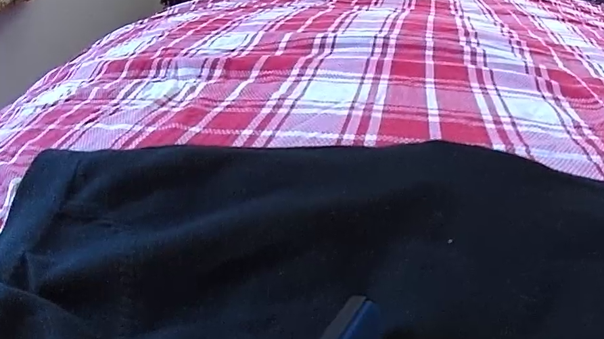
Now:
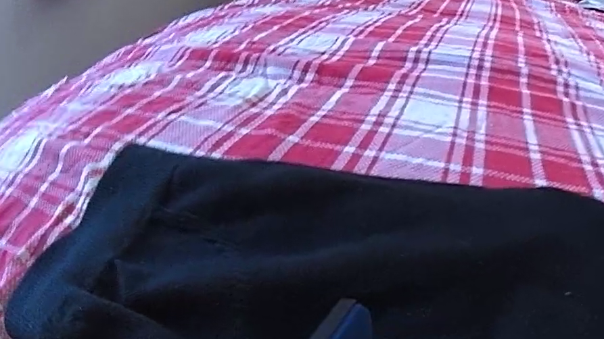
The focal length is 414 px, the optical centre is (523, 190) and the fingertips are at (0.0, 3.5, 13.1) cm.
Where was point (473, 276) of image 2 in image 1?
[346, 229]
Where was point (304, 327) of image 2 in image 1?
[186, 296]
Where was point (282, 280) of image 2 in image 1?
[164, 251]
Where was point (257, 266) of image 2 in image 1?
[143, 241]
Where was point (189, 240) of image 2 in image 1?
[89, 227]
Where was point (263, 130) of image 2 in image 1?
[169, 125]
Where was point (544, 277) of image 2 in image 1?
[423, 227]
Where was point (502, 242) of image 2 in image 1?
[377, 193]
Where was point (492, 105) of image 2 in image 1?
[394, 77]
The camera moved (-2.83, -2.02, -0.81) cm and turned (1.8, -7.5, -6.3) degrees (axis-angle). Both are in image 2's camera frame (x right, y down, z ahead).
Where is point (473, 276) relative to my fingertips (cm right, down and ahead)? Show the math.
In image 1: (346, 229)
Lens distortion: too large to triangulate
Estimated depth ≈ 15.7 cm
Right of the camera = (x - centre x) · depth / focal length = (473 - 523) · 15.7 / 414 = -1.9 cm
Down from the camera = (y - centre y) · depth / focal length = (276 - 190) · 15.7 / 414 = 3.3 cm
Offset = (right, down, depth) - fingertips = (-1.9, 3.3, 15.7) - (0.0, 3.5, 13.1) = (-1.9, -0.2, 2.6) cm
Between the fingers? no
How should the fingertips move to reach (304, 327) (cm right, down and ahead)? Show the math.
In image 1: (186, 296)
Lens distortion: noticeable, but triangulation still works here
Without the rotation = (186, 296) rotated by (-1.8, 7.5, 6.3) degrees = (257, 268)
Disparity in y = 268 - 327 = -59 px
Pixels from centre = 268 - 190 = 78 px
Depth = (focal length · move down - pixels from centre · move ahead) / disparity = (414 · (-2.02) - 78 · (-0.81)) / (-59) = (-836.28 - (-63.18)) / (-59) = -773.1 / (-59) = 13.1 cm
Right of the camera ≈ -8.1 cm
Down from the camera ≈ 5.0 cm
Offset = (right, down, depth) - fingertips = (-8.1, 5.0, 13.1) - (0.0, 3.5, 13.1) = (-8.1, 1.5, 0.0) cm
Between the fingers? no
